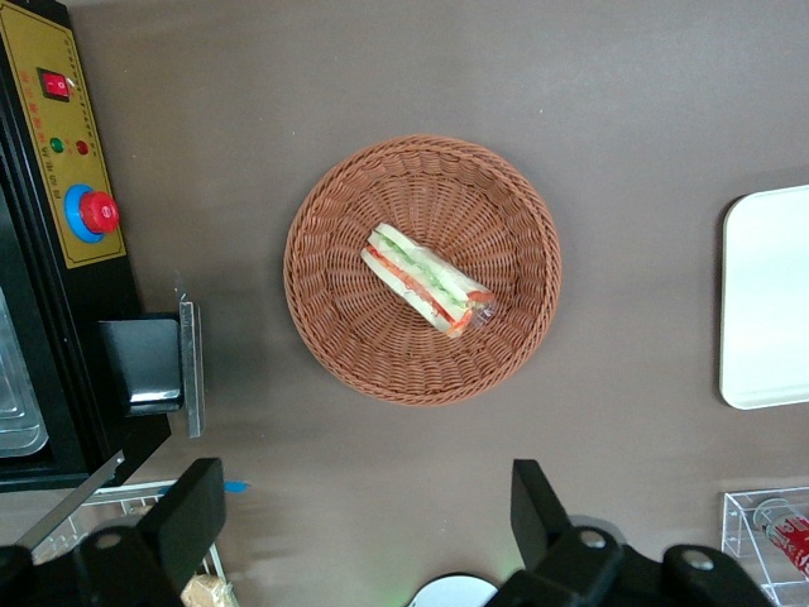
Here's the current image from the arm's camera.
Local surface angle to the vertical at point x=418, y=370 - 40 degrees
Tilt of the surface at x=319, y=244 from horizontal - 57 degrees
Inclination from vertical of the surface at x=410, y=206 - 86 degrees
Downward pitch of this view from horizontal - 74 degrees
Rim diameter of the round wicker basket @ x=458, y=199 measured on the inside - 274 mm
